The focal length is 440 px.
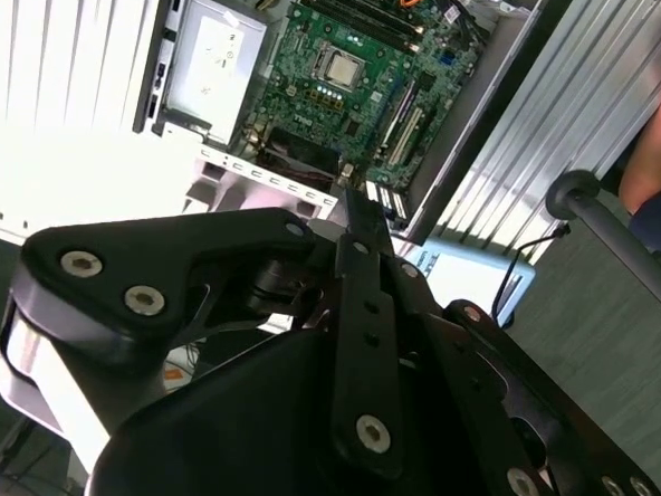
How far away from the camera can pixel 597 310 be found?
1878mm

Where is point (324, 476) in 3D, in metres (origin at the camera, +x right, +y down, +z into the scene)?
(-0.001, 0.033, 0.063)

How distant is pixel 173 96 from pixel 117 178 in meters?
0.28

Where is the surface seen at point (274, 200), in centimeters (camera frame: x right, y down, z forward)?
(-8.9, -7.5, 69.7)

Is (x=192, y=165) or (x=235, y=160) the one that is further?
(x=192, y=165)

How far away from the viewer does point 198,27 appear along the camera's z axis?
1.444 ft

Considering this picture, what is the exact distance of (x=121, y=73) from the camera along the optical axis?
24.09 inches

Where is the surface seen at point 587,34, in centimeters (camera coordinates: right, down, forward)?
(33.9, -28.2, 58.1)

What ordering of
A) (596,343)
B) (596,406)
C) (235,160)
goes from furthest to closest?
1. (596,406)
2. (596,343)
3. (235,160)

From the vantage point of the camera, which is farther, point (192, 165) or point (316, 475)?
point (192, 165)

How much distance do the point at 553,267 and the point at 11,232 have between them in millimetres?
1779

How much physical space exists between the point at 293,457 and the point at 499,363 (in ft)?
0.22

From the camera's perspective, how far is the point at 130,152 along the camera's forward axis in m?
0.67

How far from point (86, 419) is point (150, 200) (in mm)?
696

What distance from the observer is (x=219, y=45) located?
0.45 meters

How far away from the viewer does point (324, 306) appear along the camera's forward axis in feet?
0.33

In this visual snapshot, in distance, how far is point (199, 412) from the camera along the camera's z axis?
0.06 metres

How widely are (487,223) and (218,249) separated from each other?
0.69 meters

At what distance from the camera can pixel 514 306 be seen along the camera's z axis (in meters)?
0.76

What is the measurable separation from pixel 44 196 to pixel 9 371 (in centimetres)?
75.0

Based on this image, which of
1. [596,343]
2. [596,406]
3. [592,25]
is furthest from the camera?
[596,406]

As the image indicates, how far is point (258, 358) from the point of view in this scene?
7.8 cm
